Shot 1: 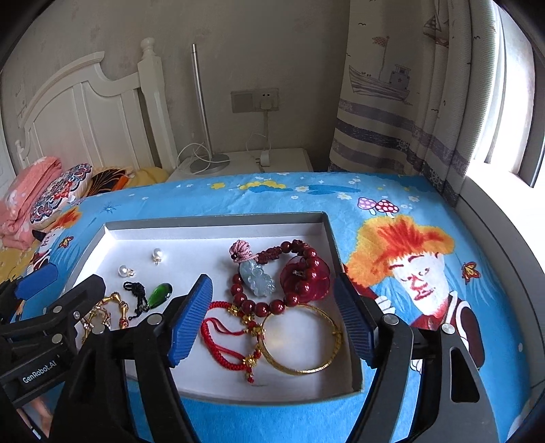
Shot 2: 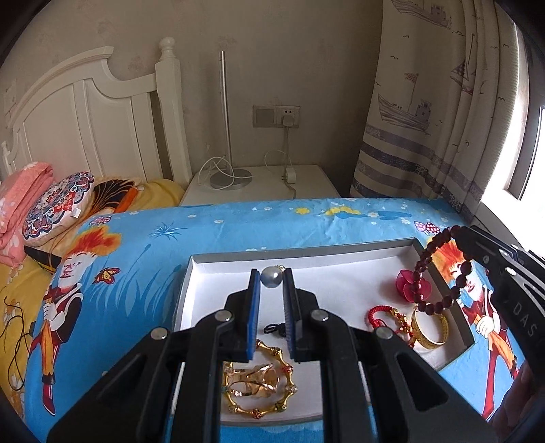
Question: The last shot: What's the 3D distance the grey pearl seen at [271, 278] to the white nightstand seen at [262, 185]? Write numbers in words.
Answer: Sixty-one centimetres

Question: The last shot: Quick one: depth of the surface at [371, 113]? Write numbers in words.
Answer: Fifty-three centimetres

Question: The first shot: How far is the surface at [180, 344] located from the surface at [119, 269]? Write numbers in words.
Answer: Twenty centimetres

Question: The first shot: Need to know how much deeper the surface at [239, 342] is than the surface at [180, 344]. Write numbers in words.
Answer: Eight centimetres

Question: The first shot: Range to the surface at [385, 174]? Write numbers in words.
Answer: Thirty-four centimetres

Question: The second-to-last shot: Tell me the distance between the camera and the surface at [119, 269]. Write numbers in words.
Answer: Twenty centimetres

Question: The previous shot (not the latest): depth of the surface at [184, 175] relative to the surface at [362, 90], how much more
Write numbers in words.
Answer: Twenty-nine centimetres

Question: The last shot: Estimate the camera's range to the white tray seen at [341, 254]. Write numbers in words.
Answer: Twenty-four centimetres

